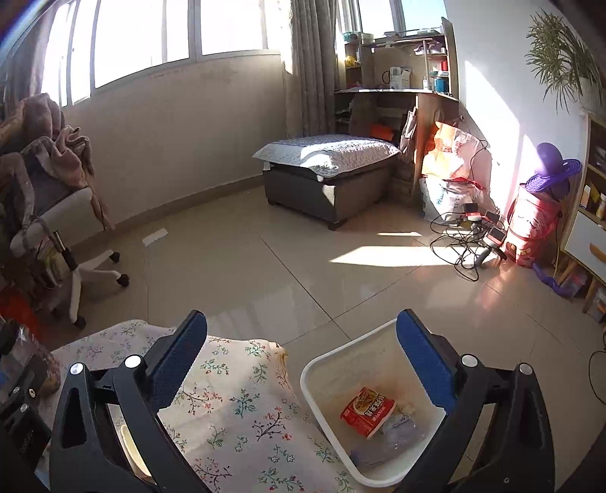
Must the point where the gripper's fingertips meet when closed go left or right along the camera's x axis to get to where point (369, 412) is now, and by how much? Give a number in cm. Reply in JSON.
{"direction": "right", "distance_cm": 12.9}

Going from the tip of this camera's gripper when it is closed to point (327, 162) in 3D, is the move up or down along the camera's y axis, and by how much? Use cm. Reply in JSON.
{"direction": "up", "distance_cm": 39.5}

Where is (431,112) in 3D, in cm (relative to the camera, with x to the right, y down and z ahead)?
(72.7, -77.0, 101.5)

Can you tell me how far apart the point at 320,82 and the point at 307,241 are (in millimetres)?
1156

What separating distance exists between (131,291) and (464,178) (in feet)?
5.630

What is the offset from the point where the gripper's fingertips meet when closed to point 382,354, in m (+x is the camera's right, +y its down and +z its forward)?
(0.147, 0.161, 0.256)

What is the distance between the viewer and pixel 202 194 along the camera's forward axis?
5.203 feet

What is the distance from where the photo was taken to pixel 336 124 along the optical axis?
5.183ft

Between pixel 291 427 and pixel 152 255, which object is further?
pixel 152 255

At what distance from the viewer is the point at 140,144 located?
3.890ft

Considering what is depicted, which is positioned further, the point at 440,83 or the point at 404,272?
the point at 440,83

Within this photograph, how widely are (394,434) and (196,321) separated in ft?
1.508

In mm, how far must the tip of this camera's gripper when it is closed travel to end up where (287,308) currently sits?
638

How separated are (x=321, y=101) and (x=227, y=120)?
677mm

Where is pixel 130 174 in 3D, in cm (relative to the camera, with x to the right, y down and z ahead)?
(-120.0, -50.9, 123.9)

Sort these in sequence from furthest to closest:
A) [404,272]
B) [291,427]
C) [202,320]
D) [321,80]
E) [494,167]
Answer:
[321,80] > [494,167] > [404,272] > [291,427] > [202,320]

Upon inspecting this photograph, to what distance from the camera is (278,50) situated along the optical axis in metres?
1.299

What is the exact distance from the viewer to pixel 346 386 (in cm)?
39.4

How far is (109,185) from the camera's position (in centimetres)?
117.7

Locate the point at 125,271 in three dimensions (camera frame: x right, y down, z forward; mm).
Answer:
(-935, 123, 969)

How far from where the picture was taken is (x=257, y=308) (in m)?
0.751

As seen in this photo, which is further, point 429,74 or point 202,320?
point 429,74

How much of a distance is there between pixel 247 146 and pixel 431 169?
4.179ft

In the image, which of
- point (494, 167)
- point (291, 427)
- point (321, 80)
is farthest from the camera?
point (321, 80)

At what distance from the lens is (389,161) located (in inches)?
47.79

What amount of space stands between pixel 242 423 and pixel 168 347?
0.774 ft

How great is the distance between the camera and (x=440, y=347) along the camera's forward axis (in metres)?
0.073
